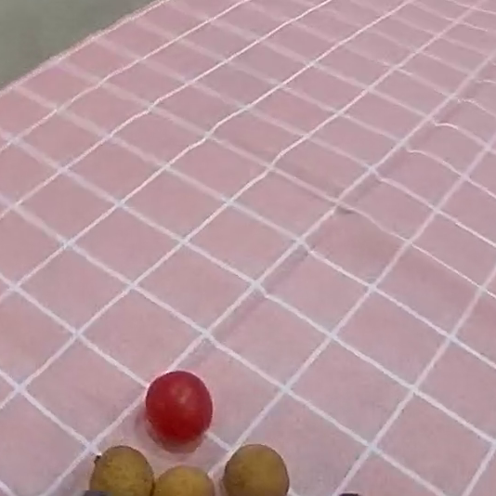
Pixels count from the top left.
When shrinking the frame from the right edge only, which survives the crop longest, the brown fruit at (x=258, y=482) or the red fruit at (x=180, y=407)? The red fruit
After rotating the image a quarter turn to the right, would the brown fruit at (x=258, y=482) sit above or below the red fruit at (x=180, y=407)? Below
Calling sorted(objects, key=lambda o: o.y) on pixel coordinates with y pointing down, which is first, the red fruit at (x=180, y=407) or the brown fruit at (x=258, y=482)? The red fruit
